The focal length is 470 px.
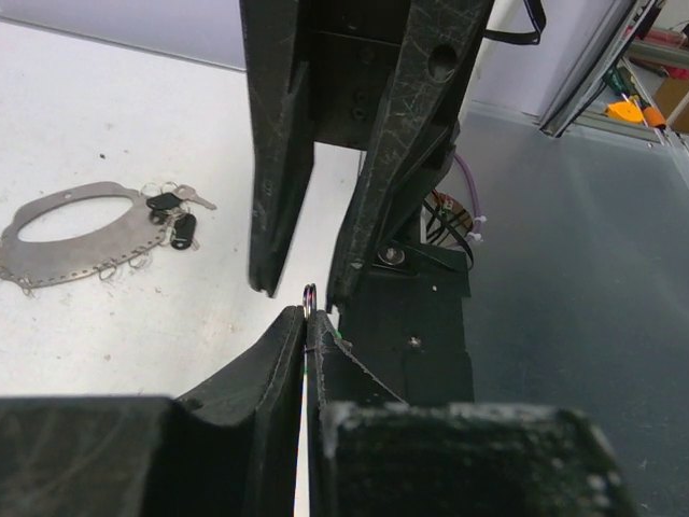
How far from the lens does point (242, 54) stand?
2.463ft

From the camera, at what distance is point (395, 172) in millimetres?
142

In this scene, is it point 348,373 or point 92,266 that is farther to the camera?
point 92,266

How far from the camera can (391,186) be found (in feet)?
0.476

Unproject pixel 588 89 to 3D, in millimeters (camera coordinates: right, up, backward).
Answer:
(359, 248, -702)

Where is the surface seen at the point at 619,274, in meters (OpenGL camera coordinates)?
(0.335, -0.019, -0.580)

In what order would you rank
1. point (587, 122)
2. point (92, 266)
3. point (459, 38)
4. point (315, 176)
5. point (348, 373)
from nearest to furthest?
point (348, 373)
point (459, 38)
point (92, 266)
point (315, 176)
point (587, 122)

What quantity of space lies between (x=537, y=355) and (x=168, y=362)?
1.173 feet

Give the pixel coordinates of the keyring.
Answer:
(73, 232)

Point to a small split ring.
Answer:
(310, 291)

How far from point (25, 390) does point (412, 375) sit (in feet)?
1.079

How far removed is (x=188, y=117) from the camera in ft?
2.001

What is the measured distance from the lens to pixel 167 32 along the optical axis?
28.98 inches

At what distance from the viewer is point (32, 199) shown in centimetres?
47.6

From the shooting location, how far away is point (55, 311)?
1.326 feet

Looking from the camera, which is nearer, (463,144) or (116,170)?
(116,170)

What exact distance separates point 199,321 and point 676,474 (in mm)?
454

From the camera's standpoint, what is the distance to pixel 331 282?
0.147 metres

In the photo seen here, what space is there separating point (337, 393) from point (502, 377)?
412 millimetres
